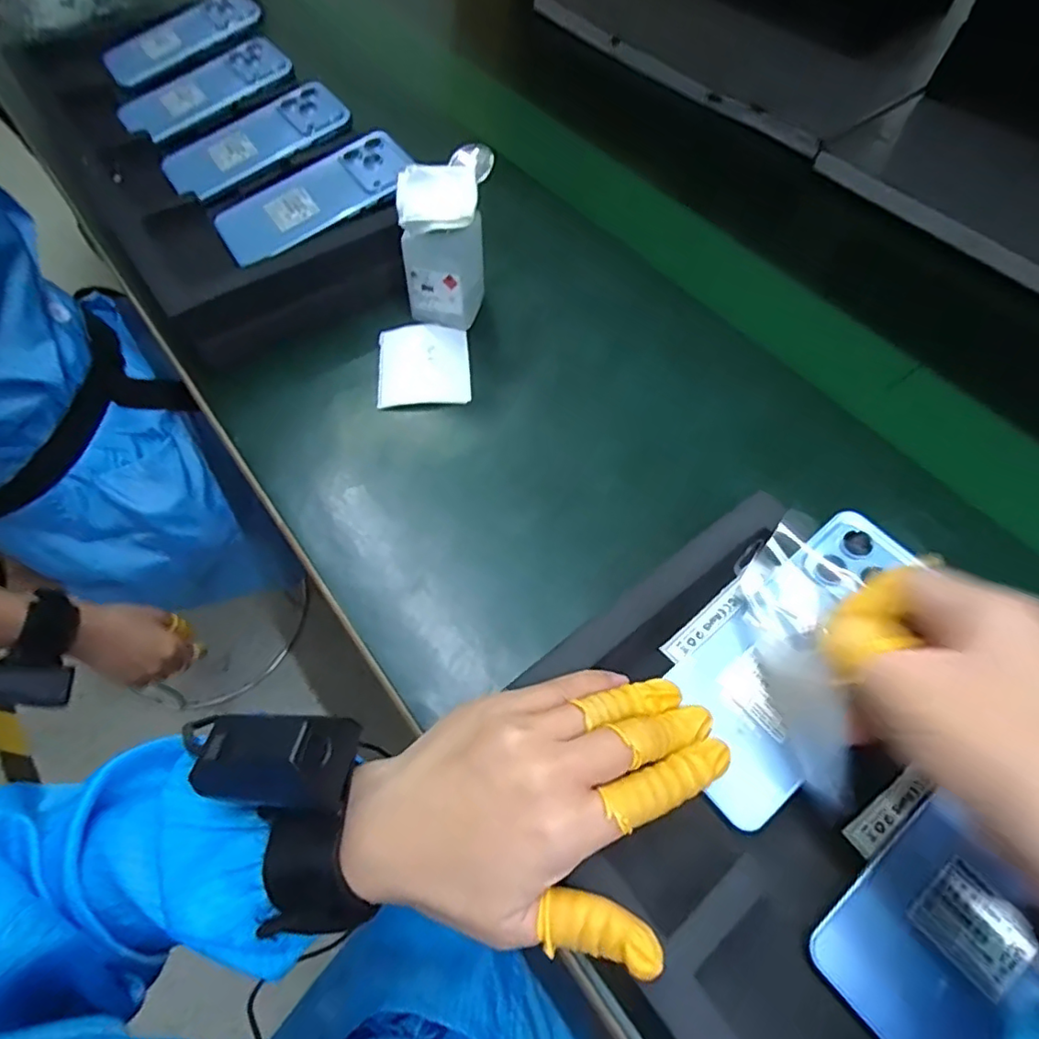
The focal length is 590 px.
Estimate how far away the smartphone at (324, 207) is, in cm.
48.5
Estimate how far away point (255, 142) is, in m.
0.51
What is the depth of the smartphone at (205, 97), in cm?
56.2
